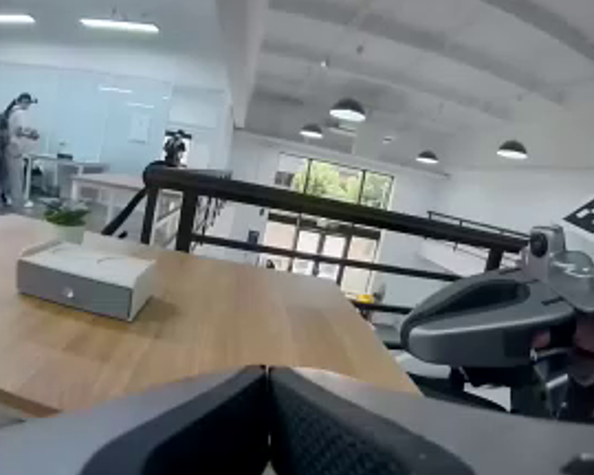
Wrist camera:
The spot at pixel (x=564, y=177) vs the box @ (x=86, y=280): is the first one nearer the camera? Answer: No.
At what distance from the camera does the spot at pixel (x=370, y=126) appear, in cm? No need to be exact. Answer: About 637 cm.
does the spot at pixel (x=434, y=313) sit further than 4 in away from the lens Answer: Yes.
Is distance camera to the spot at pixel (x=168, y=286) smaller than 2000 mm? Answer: Yes.
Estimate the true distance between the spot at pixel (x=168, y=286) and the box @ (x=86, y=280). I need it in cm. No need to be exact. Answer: About 25 cm.
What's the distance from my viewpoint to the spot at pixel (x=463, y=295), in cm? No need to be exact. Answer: About 23 cm.
